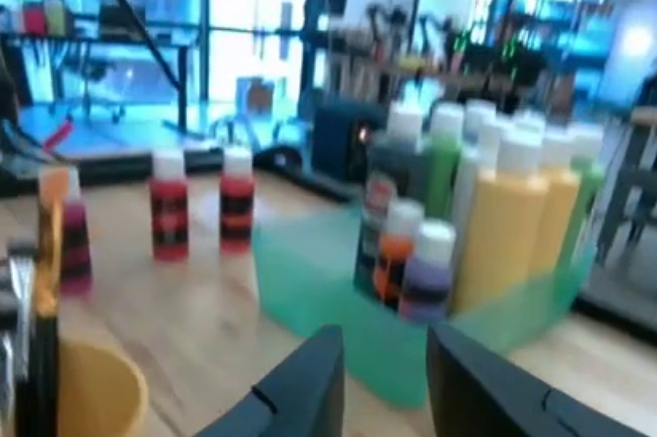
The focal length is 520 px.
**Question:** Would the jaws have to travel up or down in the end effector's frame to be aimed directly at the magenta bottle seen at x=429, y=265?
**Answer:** down

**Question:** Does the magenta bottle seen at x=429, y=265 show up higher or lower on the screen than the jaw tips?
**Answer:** higher

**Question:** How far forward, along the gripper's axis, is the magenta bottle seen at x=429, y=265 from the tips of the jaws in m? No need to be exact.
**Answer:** approximately 0.23 metres

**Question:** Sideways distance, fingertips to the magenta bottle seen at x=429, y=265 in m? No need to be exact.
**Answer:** 0.04 metres to the right

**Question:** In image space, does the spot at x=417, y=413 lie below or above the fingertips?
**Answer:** below

